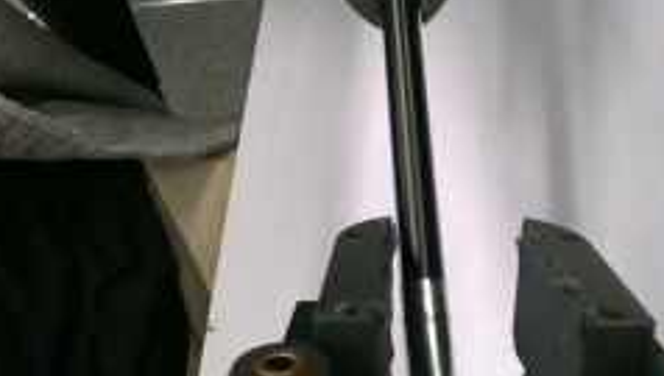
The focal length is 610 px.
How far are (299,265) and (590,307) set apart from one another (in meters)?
0.15

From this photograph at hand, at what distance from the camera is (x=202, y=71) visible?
128.2cm

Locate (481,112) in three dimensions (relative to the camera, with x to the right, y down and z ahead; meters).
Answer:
(0.056, -0.028, 0.225)

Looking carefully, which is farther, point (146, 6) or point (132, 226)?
point (146, 6)

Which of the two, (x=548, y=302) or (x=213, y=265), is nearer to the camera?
(x=548, y=302)

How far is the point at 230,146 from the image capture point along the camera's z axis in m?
0.38

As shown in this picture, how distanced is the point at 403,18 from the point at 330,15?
0.15 metres

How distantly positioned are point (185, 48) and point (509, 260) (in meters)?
1.23

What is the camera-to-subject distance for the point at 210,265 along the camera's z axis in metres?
0.33

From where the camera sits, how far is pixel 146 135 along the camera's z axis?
0.37 metres

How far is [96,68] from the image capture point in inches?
16.20

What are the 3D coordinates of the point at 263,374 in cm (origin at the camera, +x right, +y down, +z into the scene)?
(-0.7, 2.1, 6.8)

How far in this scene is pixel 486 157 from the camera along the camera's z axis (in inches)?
8.46

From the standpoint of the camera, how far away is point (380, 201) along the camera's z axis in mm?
217

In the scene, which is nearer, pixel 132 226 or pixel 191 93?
pixel 132 226

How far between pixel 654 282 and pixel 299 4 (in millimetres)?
188

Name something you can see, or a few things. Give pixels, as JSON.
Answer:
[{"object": "thin black-and-silver rod", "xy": [419, 307]}]

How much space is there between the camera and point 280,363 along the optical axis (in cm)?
7.0
